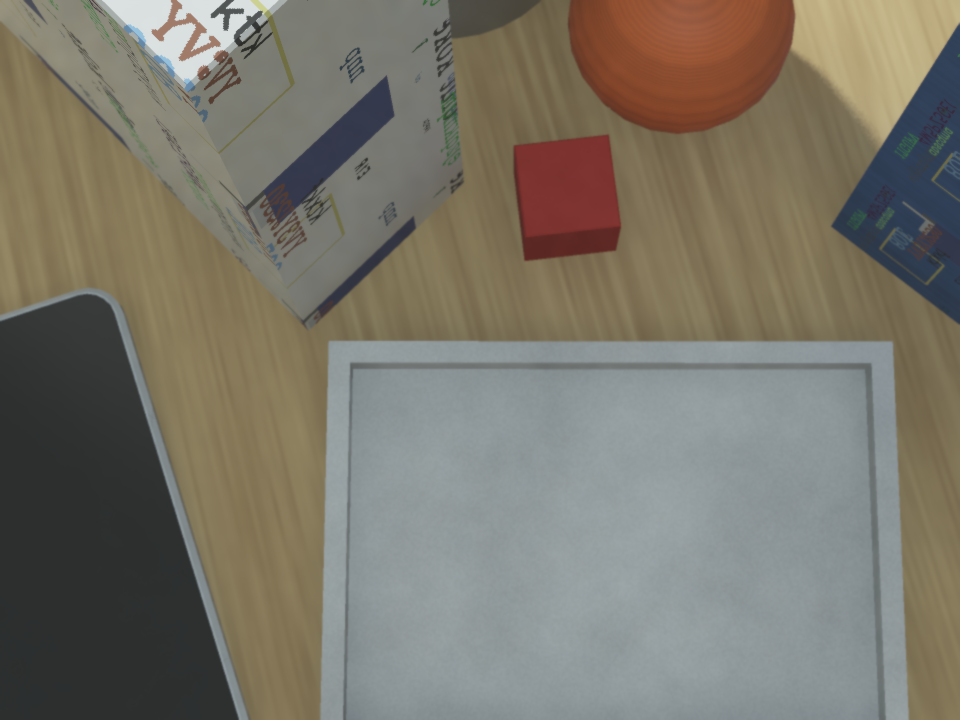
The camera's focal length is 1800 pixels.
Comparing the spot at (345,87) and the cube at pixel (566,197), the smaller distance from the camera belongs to the spot at (345,87).
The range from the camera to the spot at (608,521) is 481 mm.
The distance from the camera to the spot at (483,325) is 495 mm.
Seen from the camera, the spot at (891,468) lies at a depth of 473 mm.
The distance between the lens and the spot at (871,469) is 479 mm.
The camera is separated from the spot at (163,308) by 498 mm.
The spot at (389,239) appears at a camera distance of 487 mm.
